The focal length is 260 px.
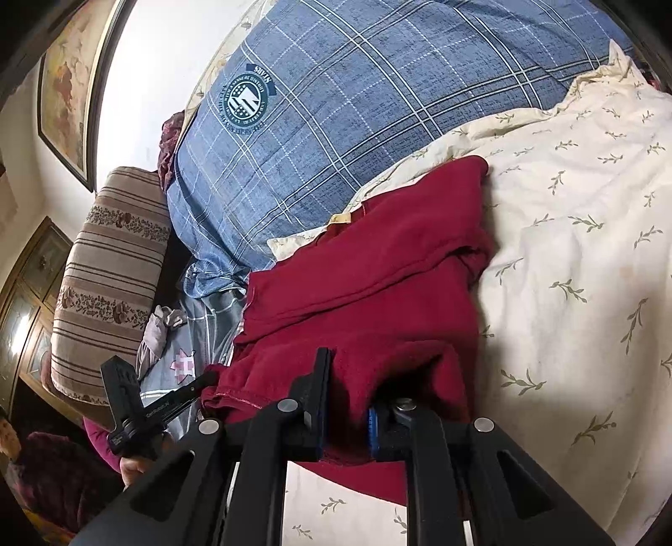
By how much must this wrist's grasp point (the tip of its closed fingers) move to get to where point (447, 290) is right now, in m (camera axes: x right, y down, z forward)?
(0.069, -0.035, 0.032)

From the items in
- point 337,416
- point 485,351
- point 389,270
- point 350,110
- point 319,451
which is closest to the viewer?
point 319,451

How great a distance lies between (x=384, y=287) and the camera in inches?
8.40

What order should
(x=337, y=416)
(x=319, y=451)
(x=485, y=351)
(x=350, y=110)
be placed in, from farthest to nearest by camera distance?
(x=350, y=110) > (x=485, y=351) > (x=337, y=416) > (x=319, y=451)

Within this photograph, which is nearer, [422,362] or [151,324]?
[422,362]

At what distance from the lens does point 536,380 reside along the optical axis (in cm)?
9.3

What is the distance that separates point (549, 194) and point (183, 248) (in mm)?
886

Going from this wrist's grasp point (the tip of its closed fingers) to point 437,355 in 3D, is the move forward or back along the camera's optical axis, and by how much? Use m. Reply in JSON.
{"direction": "back", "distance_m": 0.028}

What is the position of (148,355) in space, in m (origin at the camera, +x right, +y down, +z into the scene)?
(-0.506, 0.178, 0.527)

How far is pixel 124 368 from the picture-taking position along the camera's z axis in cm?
24.2

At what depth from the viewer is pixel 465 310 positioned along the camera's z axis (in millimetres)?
143

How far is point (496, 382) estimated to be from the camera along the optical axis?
10.9 cm

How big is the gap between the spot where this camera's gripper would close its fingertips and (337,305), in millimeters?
124

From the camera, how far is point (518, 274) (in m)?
0.130

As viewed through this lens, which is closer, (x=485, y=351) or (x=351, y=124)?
(x=485, y=351)

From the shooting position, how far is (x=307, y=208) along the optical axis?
1.494ft

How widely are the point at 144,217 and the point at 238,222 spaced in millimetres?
386

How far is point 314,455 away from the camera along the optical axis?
0.067 m

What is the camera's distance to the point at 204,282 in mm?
647

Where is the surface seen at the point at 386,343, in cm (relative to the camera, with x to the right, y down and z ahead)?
(1.8, 2.3, 10.3)

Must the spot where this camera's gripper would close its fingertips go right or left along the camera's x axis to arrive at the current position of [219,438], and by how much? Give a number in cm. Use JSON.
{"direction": "left", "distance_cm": 3.8}

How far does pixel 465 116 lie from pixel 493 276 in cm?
25.0

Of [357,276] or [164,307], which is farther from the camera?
[164,307]

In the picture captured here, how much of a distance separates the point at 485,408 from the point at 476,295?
0.075 m

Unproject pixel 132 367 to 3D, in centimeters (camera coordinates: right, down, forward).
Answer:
(-30.3, 11.5, 27.2)

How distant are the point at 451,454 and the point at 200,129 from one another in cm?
68.7

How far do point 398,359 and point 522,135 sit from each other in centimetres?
30.1
